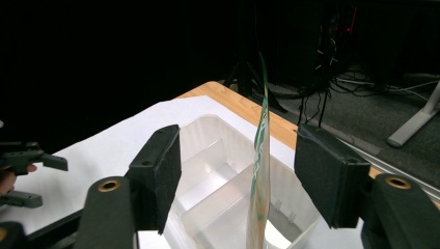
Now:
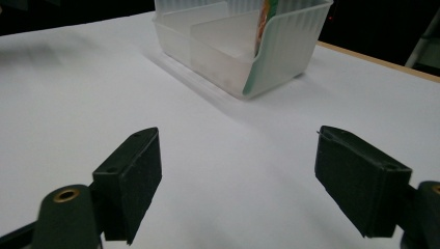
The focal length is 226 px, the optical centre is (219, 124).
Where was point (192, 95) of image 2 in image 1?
out of view
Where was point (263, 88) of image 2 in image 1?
out of view
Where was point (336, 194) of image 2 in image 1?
on the gripper
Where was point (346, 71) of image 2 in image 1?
hidden
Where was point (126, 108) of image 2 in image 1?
out of view
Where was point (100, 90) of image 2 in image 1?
out of view
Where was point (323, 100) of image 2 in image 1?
out of view
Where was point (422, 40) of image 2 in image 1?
out of view
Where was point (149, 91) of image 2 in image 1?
out of view
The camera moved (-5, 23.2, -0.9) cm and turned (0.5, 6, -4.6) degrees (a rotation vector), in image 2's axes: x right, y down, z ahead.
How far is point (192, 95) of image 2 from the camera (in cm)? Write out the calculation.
Same point in image 1: out of view, so can't triangulate
Depth by eye ~ 27.9 cm
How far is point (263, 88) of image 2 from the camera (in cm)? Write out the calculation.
Same point in image 1: out of view, so can't triangulate
Depth by eye ~ 26.3 cm
